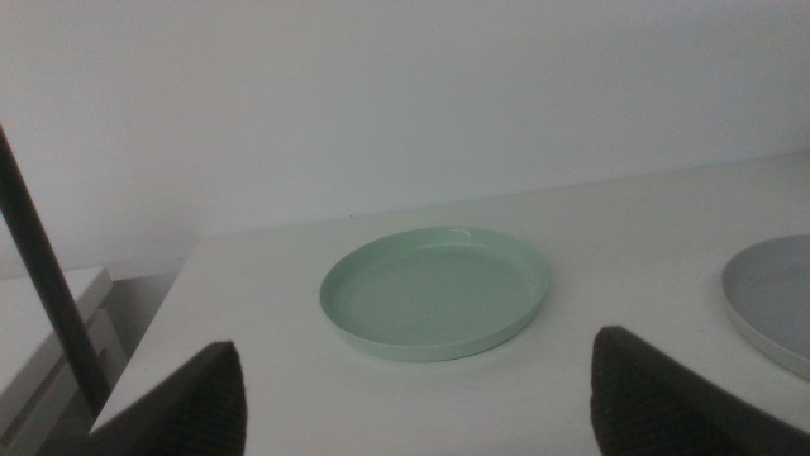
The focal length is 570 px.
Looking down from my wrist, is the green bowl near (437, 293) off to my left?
No.
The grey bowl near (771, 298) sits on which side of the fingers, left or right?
Right.
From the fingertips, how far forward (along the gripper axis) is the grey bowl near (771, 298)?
25.0 centimetres.
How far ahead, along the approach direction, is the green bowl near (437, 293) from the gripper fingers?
31.3 centimetres.
